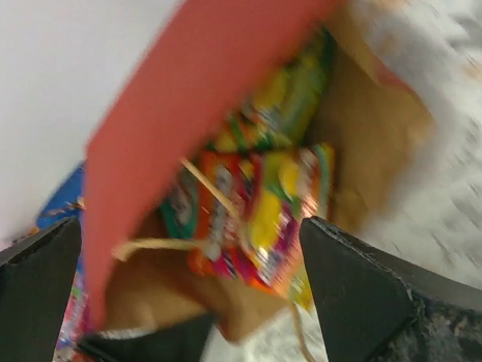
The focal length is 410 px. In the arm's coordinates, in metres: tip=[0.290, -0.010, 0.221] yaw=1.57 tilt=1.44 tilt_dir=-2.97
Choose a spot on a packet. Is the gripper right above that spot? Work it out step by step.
Packet: pixel (277, 188)
Where the gripper would land: (443, 297)
Gap right in the picture ≈ -0.099 m
Gap up in the picture ≈ 0.107 m
Picture right, in the arm's axes = (cos(yaw), sin(yaw)) = (cos(1.57), sin(1.57)) = (0.001, 1.000)
Picture up, in the arm's axes = (-sin(yaw), cos(yaw)) = (-1.000, 0.001)
Move = gap right * picture right + gap up * picture up = -0.099 * (0.001, 1.000) + 0.107 * (-1.000, 0.001) = (-0.107, -0.099) m
Goal = tip + move = (0.290, -0.010) + (-0.107, -0.099) = (0.183, -0.109) m
Length of the move = sqrt((-0.107)^2 + (-0.099)^2) = 0.146 m
Lined up (within 0.02 m)? 0.146 >= 0.02, so no
